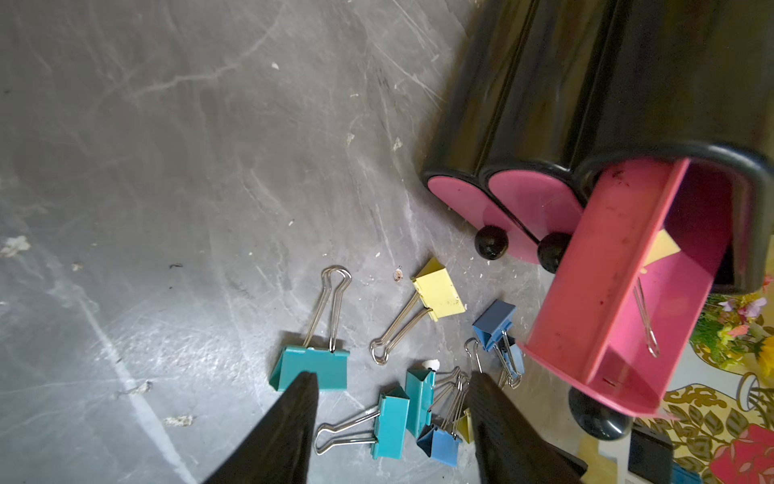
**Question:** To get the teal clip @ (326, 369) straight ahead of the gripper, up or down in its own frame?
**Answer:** down

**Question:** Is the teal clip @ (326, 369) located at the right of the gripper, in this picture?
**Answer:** no

